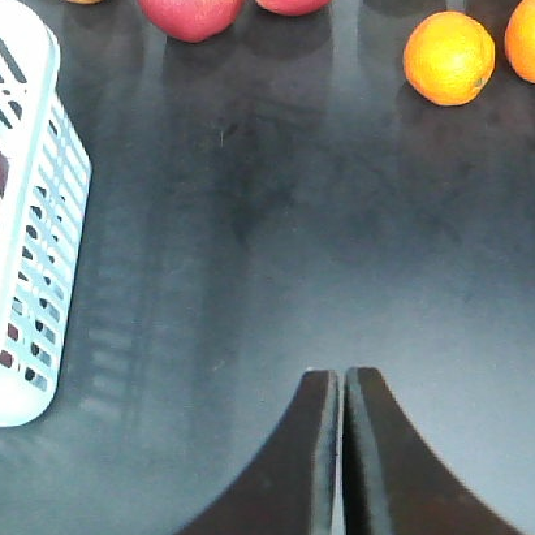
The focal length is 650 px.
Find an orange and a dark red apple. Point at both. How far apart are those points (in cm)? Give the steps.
Orange: at (448, 51), depth ~ 50.7 cm
Dark red apple: at (190, 1), depth ~ 52.9 cm
Gap in the image plane ~ 21.2 cm
Depth gap = 52.9 - 50.7 = 2.2 cm
Straight-line distance = sqrt(gap in the image plane**2 + depth gap**2) = sqrt(21.2**2 + 2.2**2) = 21.3 cm
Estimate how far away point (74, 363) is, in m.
0.468
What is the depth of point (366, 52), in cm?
58.4
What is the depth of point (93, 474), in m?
0.437
